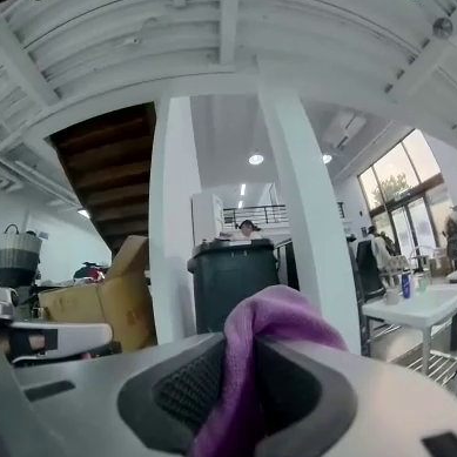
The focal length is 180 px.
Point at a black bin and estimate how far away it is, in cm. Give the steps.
Position in the image: (229, 270)
Opposite edges: (194, 290), (278, 277)
Size in pixels = sqrt((278 - 194)**2 + (290 - 277)**2) = 85 px
Real size ~ 52.2 cm
Distance from the camera = focal length * real size / size in pixels = 180 * 52.2 / 85 = 110.5 cm
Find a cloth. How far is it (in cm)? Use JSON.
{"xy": [279, 313], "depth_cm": 10.6}
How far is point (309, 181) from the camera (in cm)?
88.3
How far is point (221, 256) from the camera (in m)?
1.034
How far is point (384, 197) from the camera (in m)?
4.787
